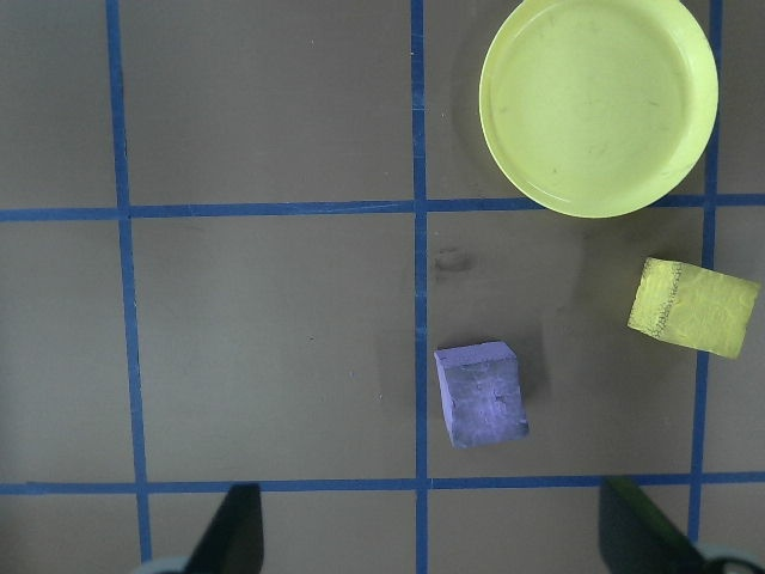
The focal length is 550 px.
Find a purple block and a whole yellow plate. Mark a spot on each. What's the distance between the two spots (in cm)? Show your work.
Purple block: pixel (484, 413), depth ≈ 40.8 cm
Whole yellow plate: pixel (599, 95), depth ≈ 43.6 cm
Difference across the image ≈ 26.3 cm
Depth difference = 43.6 − 40.8 = 2.8 cm
Straight-line distance = √(difference across the image² + depth difference²) = √(26.3² + 2.8²) = 26.4 cm
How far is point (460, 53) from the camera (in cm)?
43.5
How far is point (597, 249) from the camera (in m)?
0.452
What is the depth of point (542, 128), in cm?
43.8
